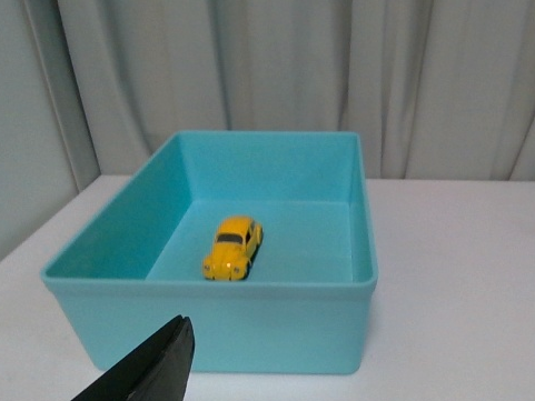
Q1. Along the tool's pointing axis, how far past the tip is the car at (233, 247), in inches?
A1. 12.2in

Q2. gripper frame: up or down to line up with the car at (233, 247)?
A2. Down

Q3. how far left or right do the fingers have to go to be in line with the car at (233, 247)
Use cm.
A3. Left 10.3cm

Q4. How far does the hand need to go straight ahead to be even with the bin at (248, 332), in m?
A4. 0.178m

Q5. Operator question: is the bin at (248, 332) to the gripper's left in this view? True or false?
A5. True

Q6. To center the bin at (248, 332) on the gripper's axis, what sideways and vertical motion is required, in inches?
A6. Left 2.6in, then down 6.8in

